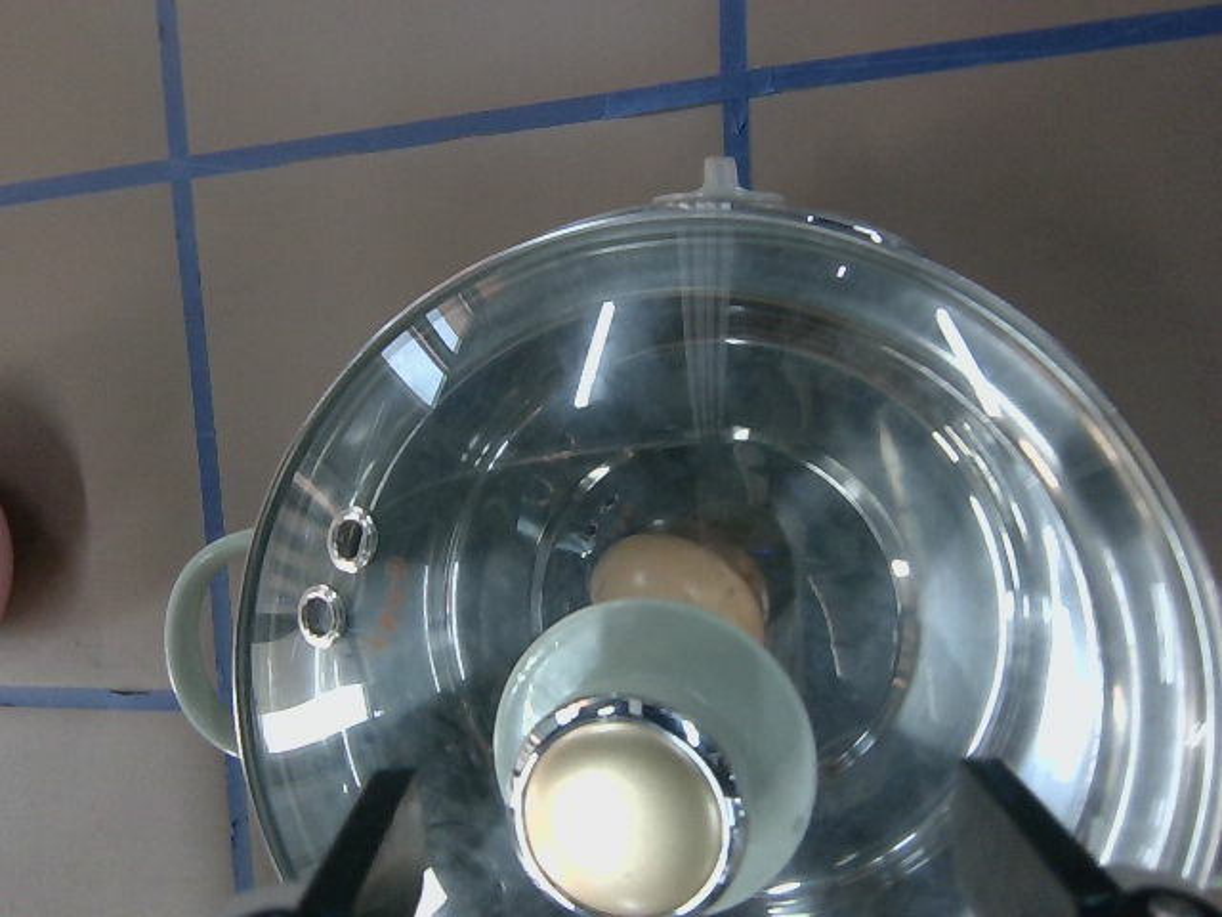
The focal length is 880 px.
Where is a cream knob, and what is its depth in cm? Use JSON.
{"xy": [623, 820], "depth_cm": 15.4}
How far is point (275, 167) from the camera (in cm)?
37.7
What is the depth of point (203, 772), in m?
0.406
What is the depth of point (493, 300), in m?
0.224
